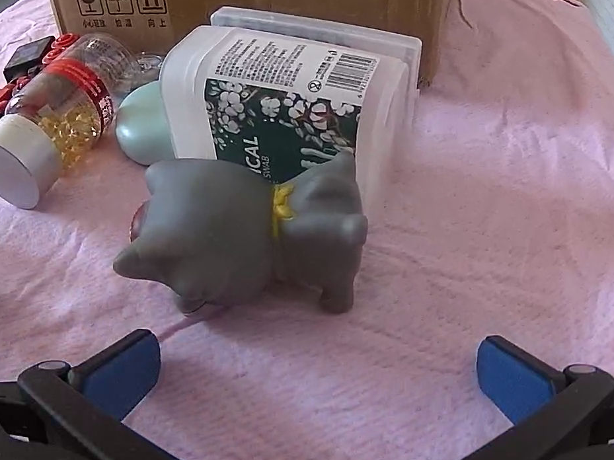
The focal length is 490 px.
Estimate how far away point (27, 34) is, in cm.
34.3
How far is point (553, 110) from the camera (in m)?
0.255
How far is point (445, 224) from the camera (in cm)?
19.4
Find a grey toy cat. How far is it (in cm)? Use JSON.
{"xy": [250, 226], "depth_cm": 14.4}
